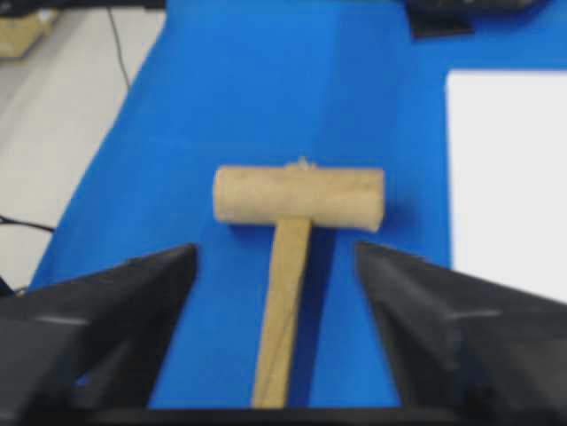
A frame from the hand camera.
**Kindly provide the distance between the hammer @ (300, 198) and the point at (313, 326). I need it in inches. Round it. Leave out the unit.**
3

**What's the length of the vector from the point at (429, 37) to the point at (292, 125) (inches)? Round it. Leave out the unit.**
6

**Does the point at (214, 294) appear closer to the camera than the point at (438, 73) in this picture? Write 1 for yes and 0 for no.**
1

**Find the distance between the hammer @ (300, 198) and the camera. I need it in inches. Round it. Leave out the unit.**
15

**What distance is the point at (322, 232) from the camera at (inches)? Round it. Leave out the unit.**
16

